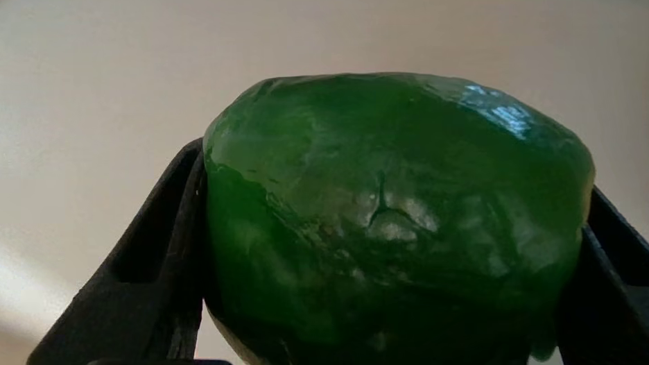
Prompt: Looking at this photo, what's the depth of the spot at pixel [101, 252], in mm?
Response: 183 millimetres

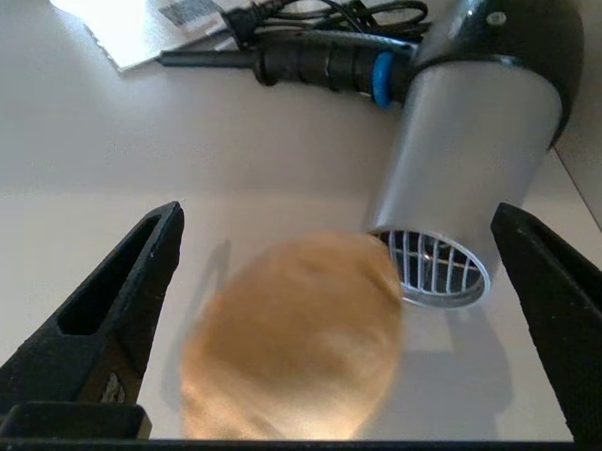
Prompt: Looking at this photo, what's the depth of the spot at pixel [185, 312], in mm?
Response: 185 millimetres

